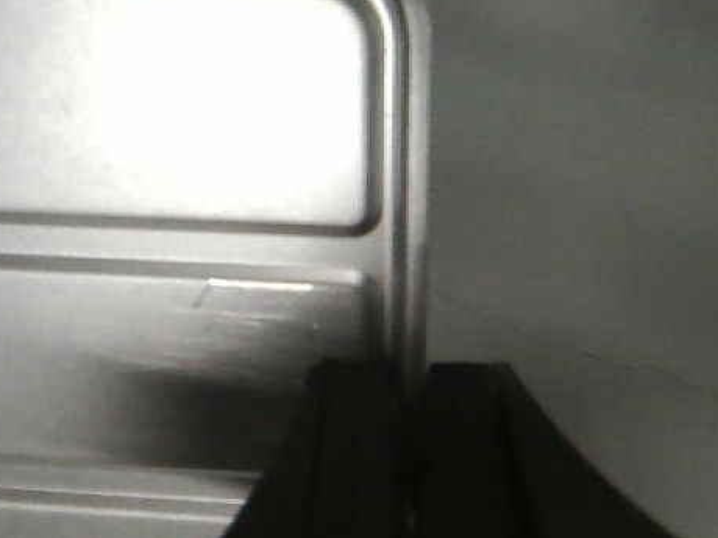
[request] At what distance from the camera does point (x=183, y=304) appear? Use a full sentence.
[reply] From where the picture was taken, point (x=183, y=304) is about 122 millimeters away.
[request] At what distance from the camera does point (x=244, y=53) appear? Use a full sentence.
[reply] From where the picture was taken, point (x=244, y=53) is about 109 millimeters away.
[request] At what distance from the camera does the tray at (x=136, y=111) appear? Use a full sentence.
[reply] From where the picture was taken, the tray at (x=136, y=111) is about 113 millimeters away.
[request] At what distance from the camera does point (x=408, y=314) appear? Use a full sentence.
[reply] From where the picture was taken, point (x=408, y=314) is about 115 millimeters away.
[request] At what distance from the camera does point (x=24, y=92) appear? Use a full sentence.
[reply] From where the picture was taken, point (x=24, y=92) is about 115 millimeters away.
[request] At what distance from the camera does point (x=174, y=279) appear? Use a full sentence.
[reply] From where the picture was taken, point (x=174, y=279) is about 121 millimeters away.
